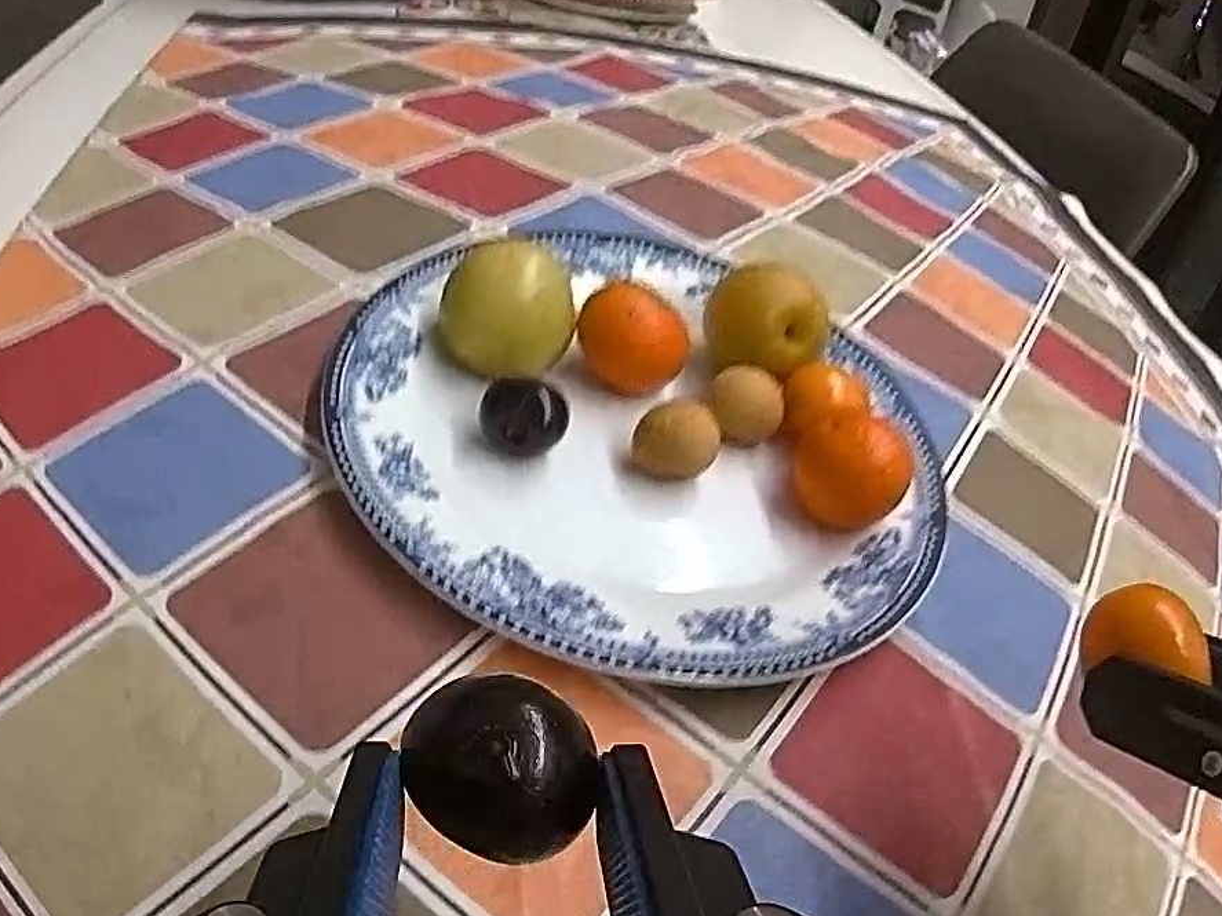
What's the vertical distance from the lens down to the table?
19.2 cm

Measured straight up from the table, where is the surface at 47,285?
0.0 cm

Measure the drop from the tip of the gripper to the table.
7.0 cm

